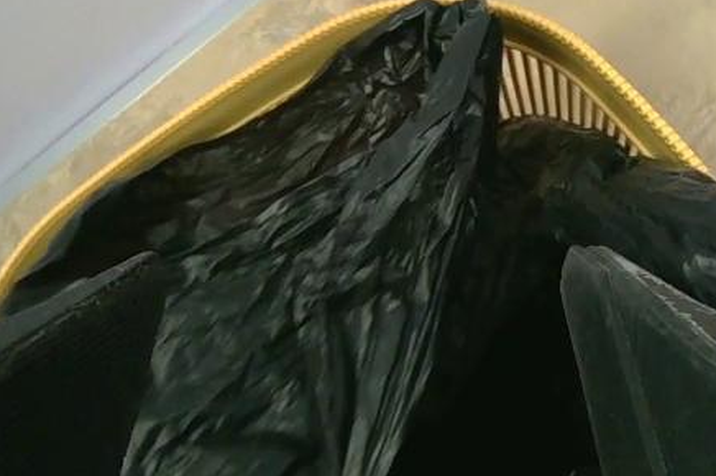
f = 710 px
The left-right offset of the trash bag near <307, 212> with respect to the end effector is 2 centimetres to the left.
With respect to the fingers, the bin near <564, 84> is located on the right.
